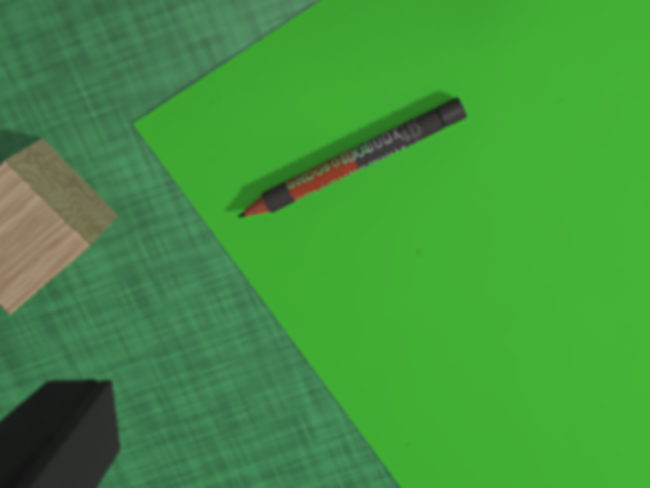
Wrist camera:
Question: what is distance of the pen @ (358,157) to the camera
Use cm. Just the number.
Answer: 40.9

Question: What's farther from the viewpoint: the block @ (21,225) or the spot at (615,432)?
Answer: spot at (615,432)

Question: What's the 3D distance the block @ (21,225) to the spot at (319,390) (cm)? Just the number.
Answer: 16.7

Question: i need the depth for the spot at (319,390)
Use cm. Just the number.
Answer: 46.0

